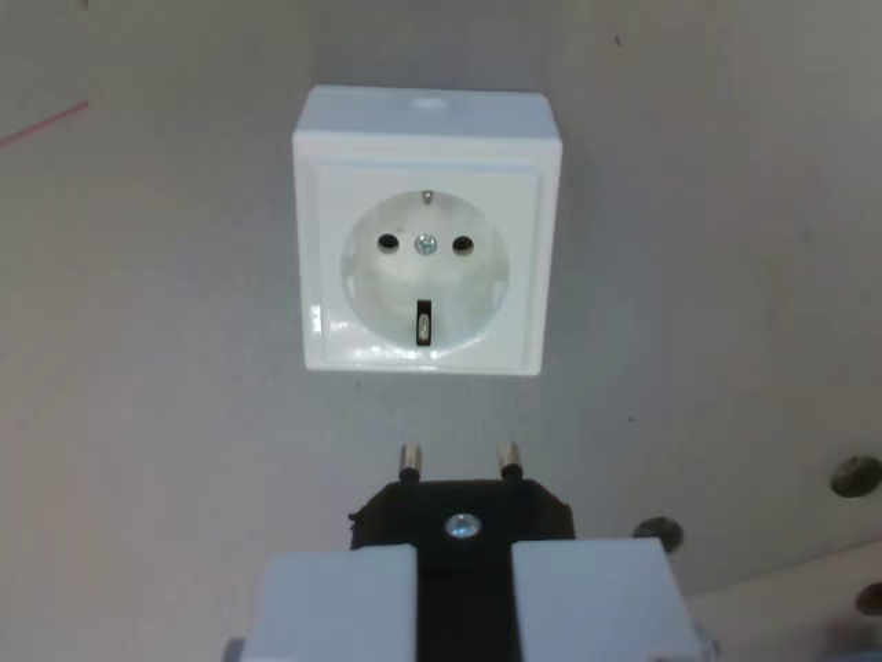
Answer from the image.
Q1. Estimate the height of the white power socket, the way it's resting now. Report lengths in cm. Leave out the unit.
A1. 5.2

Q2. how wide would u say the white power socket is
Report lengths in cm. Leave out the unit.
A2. 5.8

